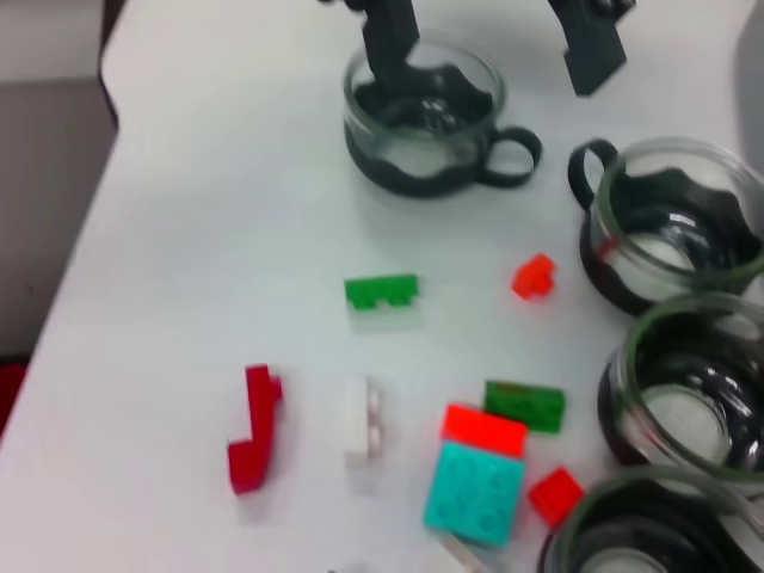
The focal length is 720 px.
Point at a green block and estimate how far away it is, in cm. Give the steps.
Location: (537, 406)
Edges: (483, 401), (564, 412)
Apparent size = √((564 − 483)² + (412 − 401)²) = 82 px
Real size ≈ 3.1 cm
Distance from the camera = focal length × real size ÷ apparent size = 720 × 3.1 ÷ 82 = 27.2 cm
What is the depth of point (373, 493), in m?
0.274
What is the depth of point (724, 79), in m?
0.406
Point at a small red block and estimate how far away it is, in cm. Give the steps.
Location: (558, 492)
Edges: (538, 511), (574, 480)
Apparent size = √((574 − 538)² + (511 − 480)²) = 48 px
Real size ≈ 1.8 cm
Distance from the camera = focal length × real size ÷ apparent size = 720 × 1.8 ÷ 48 = 27.0 cm
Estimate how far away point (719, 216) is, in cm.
32.6
